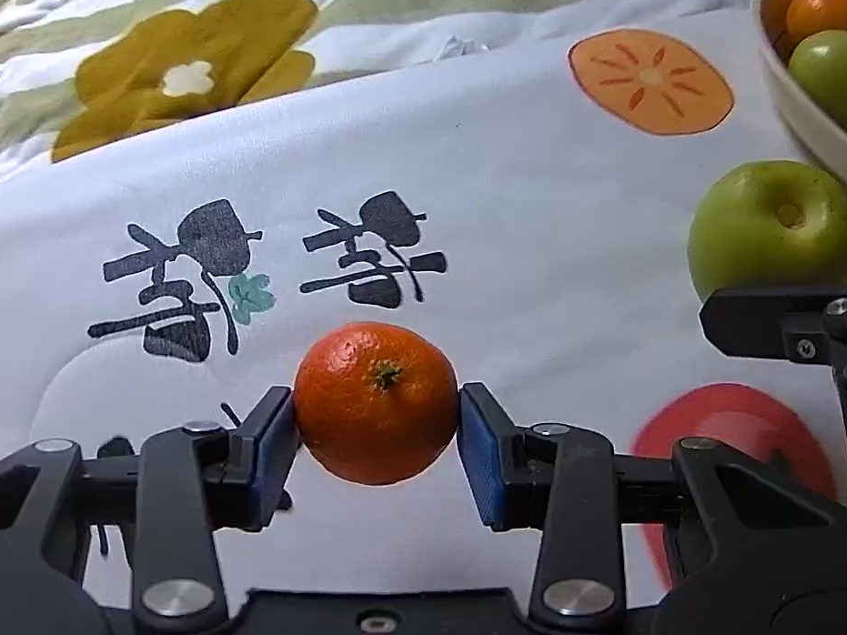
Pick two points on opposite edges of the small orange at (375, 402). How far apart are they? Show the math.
True size ≈ 3.5 cm
Edges: (375, 322), (375, 486)
Apparent size = 486 - 322 = 164 px
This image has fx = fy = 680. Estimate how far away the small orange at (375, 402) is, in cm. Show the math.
Distance = focal length * true size / apparent size = 680 * 3.5 / 164 = 14.5 cm
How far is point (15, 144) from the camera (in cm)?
59.0
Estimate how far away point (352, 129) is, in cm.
28.9
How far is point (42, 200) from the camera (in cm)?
27.1
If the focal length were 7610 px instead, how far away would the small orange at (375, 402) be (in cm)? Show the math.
Distance = focal length * true size / apparent size = 7610 * 3.5 / 164 = 162.4 cm
